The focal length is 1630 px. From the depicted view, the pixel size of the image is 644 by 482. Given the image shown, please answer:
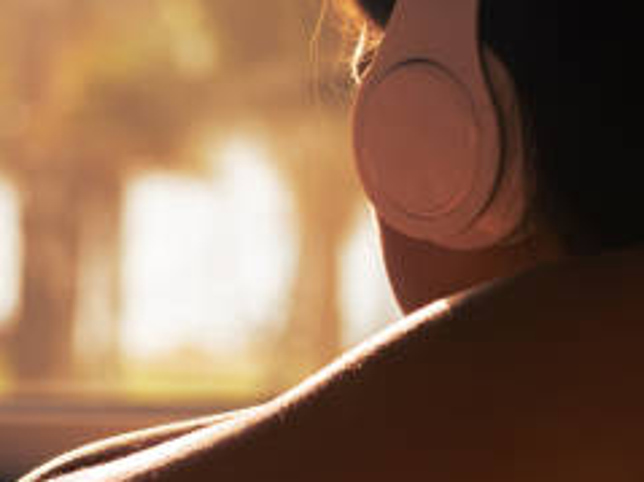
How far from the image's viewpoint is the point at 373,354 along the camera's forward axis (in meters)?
0.62

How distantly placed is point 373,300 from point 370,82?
1587 millimetres

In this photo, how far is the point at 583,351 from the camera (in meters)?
0.59

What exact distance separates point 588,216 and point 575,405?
0.45 ft

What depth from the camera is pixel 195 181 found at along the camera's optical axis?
26.7 ft

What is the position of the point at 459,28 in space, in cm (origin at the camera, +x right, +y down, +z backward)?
(6, -9, -70)

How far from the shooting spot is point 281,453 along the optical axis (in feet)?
1.99

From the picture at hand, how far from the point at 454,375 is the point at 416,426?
22 millimetres

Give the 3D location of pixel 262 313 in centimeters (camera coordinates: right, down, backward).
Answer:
(-16, 20, -448)

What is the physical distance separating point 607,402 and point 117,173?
7.75m

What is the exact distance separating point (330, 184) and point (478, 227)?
712 cm

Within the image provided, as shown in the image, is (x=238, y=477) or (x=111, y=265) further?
(x=111, y=265)

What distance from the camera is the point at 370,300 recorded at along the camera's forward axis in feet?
7.59

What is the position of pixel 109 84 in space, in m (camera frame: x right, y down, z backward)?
(-1.03, -0.76, -7.87)

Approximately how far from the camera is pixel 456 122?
0.70m

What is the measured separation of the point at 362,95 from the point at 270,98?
24.5ft

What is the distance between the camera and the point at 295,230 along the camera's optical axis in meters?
7.66

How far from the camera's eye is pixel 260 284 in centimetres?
454

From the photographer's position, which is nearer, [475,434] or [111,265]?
[475,434]

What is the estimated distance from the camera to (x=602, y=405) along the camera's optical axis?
589mm
